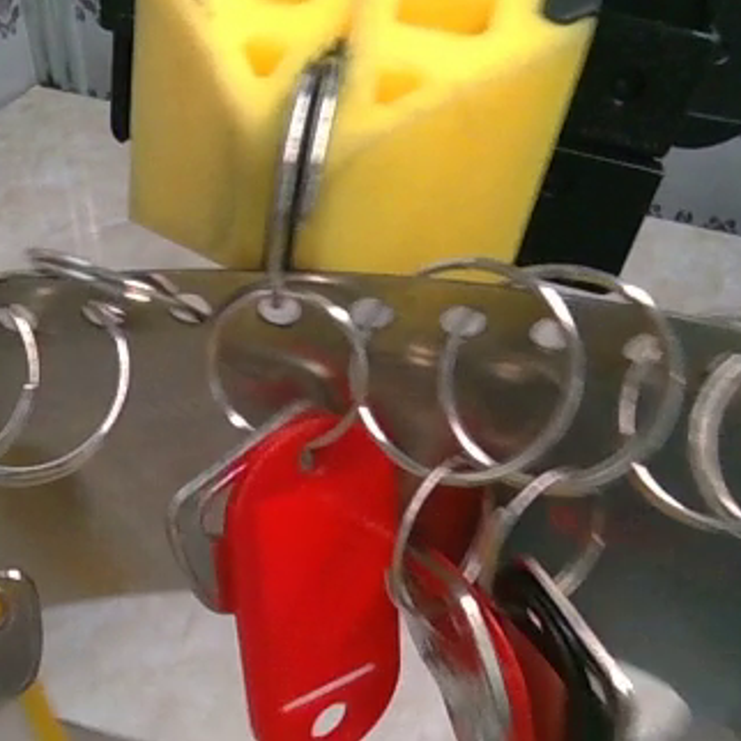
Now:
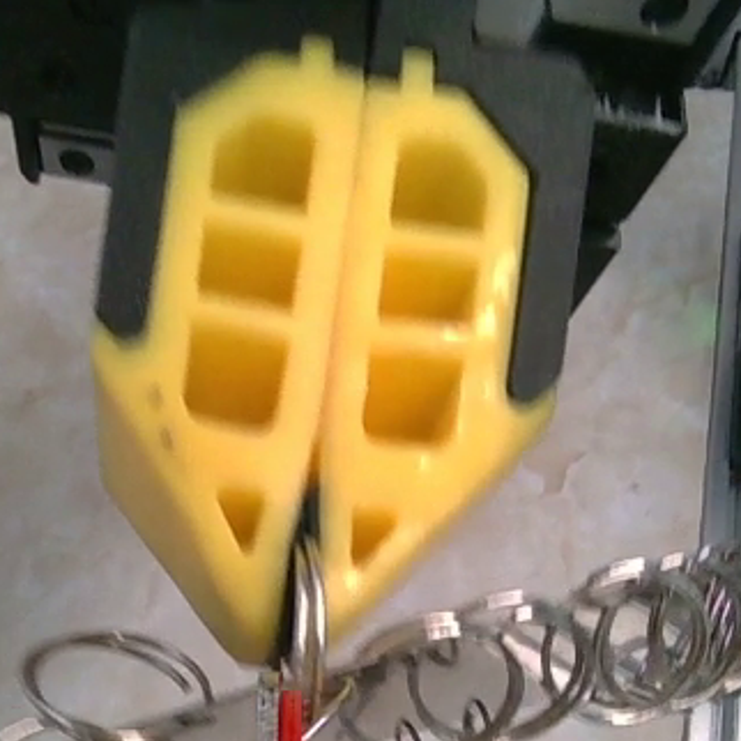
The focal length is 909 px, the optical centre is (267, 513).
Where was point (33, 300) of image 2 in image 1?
hidden
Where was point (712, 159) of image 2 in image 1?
out of view
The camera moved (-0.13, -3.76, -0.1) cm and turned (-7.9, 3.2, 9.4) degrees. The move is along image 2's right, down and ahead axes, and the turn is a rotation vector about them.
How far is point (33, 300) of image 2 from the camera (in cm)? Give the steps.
In image 1: hidden, so can't triangulate
Depth ≈ 55.8 cm
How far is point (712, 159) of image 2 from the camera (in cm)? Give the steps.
In image 1: out of view, so can't triangulate
Depth ≈ 57.9 cm
